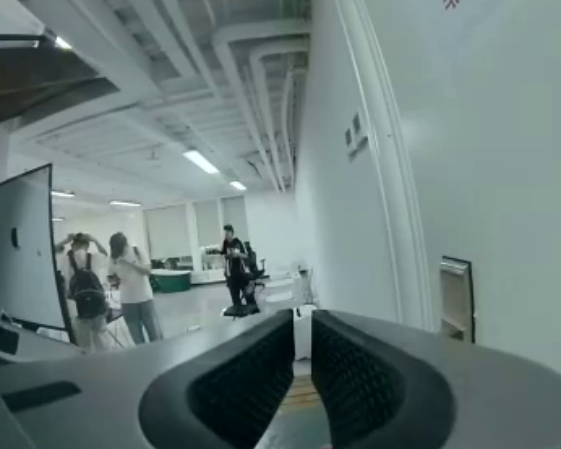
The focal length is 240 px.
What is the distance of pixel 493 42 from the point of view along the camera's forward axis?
156 mm

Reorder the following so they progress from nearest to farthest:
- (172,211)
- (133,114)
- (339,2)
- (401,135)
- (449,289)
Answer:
(449,289), (401,135), (339,2), (133,114), (172,211)

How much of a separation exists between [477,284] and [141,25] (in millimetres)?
1968

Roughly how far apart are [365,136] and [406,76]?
0.818 ft

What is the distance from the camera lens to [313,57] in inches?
42.55

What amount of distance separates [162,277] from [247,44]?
180.03 inches

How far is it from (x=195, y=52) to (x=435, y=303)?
153.8cm

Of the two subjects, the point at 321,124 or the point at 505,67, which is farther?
the point at 321,124

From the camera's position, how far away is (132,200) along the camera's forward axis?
4.074m

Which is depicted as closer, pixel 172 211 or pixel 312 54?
pixel 312 54

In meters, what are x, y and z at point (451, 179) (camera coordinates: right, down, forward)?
(0.248, -0.060, 0.303)

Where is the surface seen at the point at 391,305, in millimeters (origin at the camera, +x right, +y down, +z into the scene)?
(290, 222, 607)

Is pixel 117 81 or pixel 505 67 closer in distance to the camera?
pixel 505 67

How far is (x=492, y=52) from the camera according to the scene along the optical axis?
164 mm

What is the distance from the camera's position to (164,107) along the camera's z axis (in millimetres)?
1725

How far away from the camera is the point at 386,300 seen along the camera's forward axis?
644mm

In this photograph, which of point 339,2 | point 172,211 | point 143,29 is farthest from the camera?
point 172,211

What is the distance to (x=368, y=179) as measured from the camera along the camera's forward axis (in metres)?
0.655

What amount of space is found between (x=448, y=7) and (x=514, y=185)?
0.239 meters

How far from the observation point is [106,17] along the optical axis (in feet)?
2.937

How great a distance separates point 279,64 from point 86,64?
4.185ft

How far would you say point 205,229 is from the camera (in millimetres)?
4372

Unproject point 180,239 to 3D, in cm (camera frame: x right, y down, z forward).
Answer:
(-181.2, 29.2, 433.7)
